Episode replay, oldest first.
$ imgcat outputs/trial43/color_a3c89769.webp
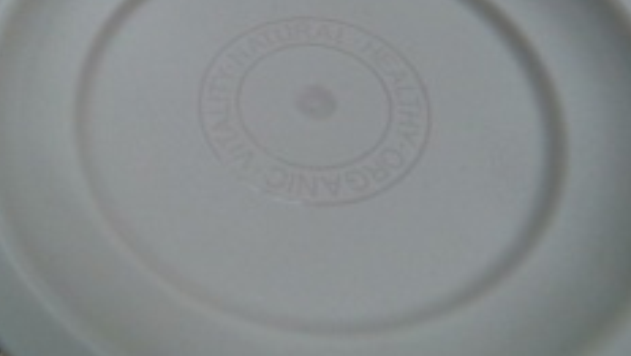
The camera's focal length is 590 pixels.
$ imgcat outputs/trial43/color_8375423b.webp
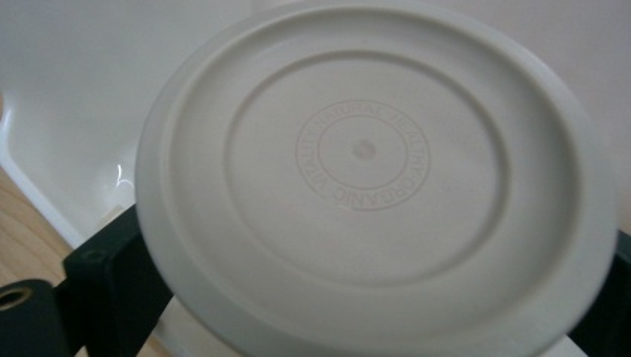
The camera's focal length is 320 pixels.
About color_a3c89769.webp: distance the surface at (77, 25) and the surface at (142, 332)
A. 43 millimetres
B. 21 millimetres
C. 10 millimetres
A. 43 millimetres
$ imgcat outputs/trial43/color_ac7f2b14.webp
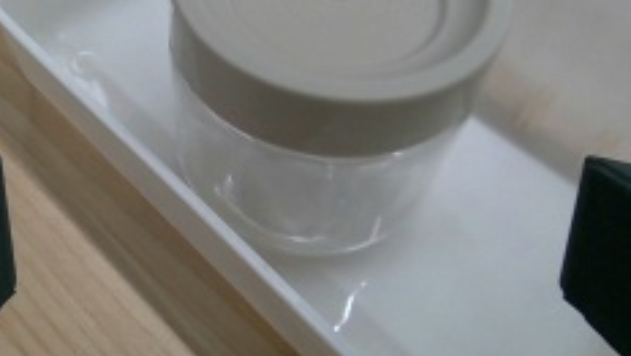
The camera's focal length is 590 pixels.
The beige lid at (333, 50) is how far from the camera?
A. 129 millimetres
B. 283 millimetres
A. 129 millimetres
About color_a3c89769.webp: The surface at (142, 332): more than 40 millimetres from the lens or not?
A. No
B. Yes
B. Yes
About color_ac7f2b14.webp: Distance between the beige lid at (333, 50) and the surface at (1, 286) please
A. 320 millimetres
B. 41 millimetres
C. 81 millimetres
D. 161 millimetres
C. 81 millimetres
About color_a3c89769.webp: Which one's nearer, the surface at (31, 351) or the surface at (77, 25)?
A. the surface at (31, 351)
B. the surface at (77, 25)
A. the surface at (31, 351)
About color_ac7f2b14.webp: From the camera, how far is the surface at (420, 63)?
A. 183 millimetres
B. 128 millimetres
B. 128 millimetres
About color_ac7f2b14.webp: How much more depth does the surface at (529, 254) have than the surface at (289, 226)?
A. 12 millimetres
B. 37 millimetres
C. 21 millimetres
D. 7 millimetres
B. 37 millimetres
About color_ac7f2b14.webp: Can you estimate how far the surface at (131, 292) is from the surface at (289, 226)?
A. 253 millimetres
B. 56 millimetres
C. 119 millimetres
B. 56 millimetres
